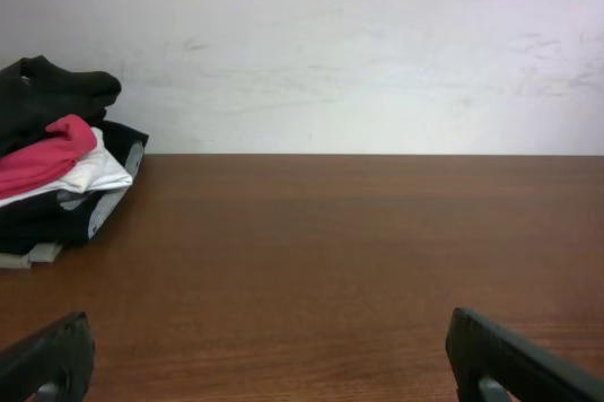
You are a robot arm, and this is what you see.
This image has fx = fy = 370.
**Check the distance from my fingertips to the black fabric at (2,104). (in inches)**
16.5 inches

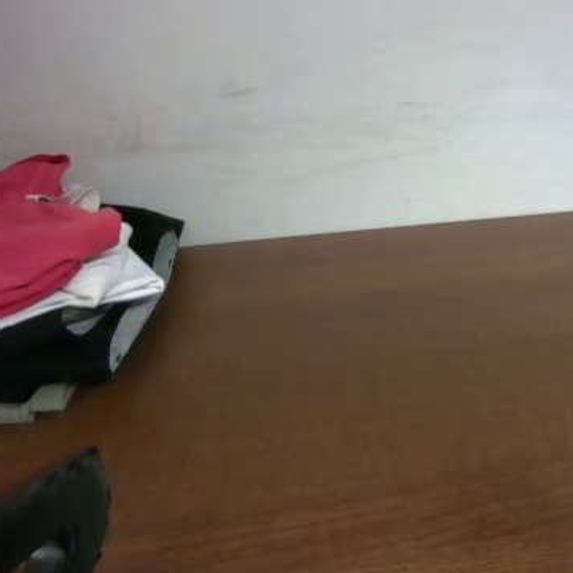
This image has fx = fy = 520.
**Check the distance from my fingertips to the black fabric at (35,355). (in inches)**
13.7 inches

